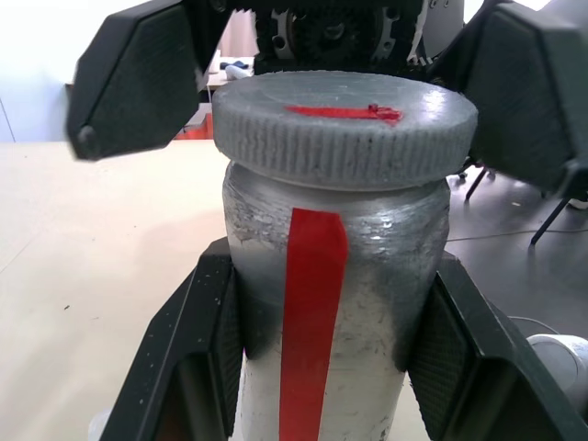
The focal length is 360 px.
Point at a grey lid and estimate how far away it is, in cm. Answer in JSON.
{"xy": [288, 146], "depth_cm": 5.4}
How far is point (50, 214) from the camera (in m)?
0.412
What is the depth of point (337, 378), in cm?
7.1
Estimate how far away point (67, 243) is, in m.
0.359
